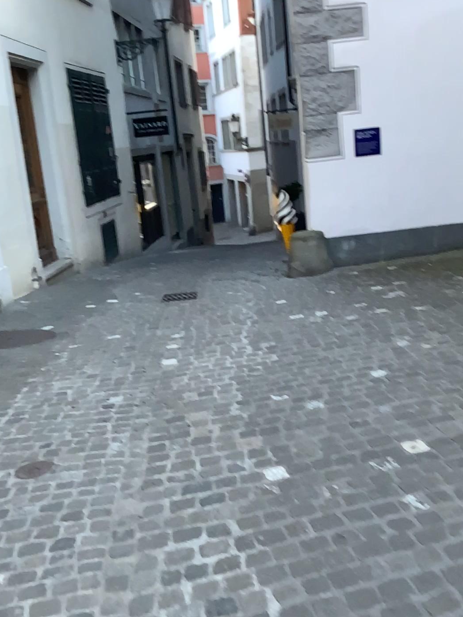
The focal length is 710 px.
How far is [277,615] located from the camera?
2006 millimetres

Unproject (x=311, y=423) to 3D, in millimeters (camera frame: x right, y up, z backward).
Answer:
(377, -544, -3349)

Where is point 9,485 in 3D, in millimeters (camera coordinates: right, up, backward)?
(-952, -762, -3063)

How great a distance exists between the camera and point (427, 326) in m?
4.67

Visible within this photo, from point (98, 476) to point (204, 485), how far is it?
512 millimetres

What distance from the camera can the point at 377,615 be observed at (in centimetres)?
193

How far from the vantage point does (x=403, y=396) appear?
3497 millimetres

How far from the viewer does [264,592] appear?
2120 millimetres

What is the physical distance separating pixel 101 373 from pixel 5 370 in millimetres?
726

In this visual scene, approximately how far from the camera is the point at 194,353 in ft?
15.9

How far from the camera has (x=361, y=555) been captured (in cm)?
222

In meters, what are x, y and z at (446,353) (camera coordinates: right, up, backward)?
(1.25, -0.26, -4.06)

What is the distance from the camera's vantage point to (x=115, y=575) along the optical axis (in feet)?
7.65

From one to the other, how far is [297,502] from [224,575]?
477 mm

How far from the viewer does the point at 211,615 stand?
2.06m
